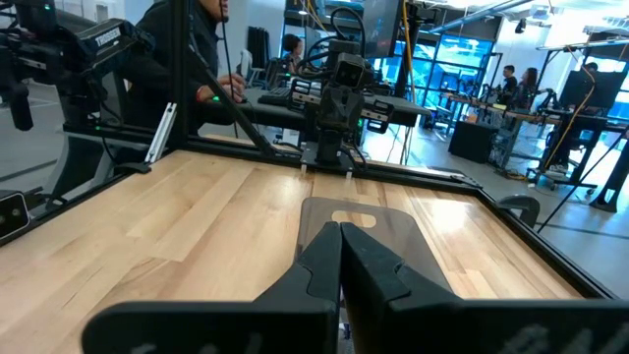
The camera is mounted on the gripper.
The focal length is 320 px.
(1) What's nearer the camera in this picture, pixel column 555, row 234 or pixel column 489, row 259?
Solution: pixel column 489, row 259
(2) camera to pixel column 459, row 69 distance pls
(in meters) A rough figure will do.
Solution: 5.0
(3) Pixel column 136, row 186 is how far from pixel column 597, row 212, in meters? A rough figure will do.
Solution: 4.6
(4) From the camera, how far is pixel column 600, row 179, in meters? A rough figure will do.
Solution: 3.9
(5) Between pixel column 136, row 186 and pixel column 597, row 212, what's closest to the camera?
Solution: pixel column 136, row 186
(6) So how far away from us is pixel column 553, row 254 in this picture, in meters? A rough figure will do.
Solution: 0.5
